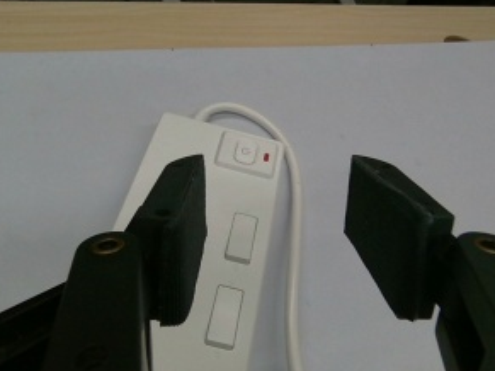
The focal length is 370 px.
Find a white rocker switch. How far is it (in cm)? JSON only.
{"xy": [228, 300], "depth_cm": 18.9}
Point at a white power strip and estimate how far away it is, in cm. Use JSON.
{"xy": [203, 348], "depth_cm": 17.5}
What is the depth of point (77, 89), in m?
0.28
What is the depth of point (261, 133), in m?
0.28
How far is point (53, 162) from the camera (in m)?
0.24
